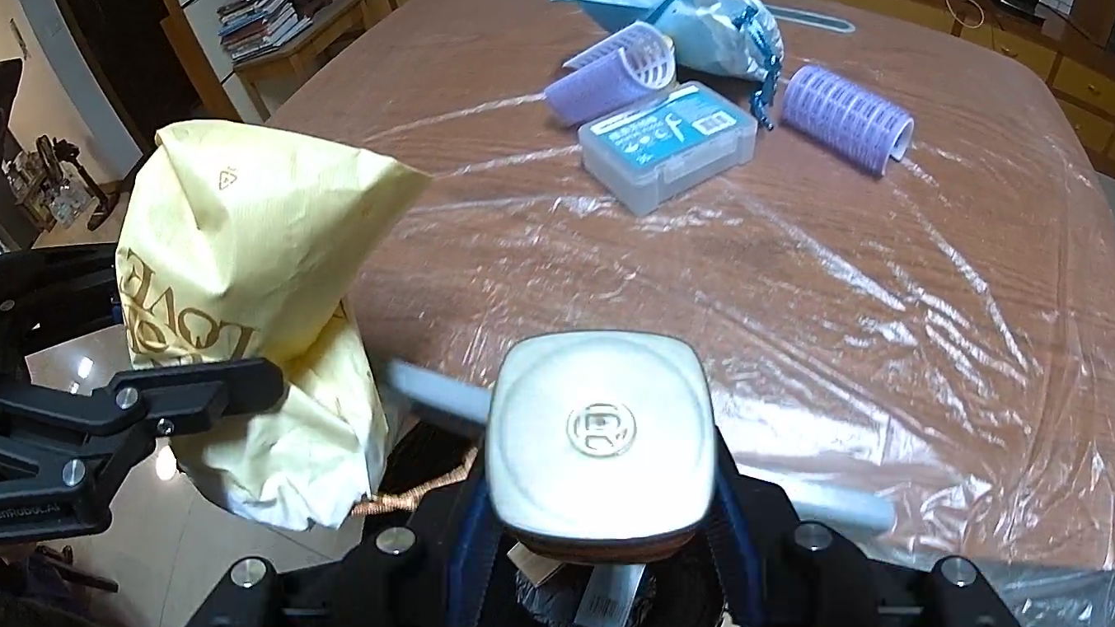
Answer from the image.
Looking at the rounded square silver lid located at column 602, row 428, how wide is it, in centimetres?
4.5 centimeters.
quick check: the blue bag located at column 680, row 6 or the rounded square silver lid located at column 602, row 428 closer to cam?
The rounded square silver lid.
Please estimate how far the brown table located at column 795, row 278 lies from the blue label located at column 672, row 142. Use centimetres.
8.6 centimeters.
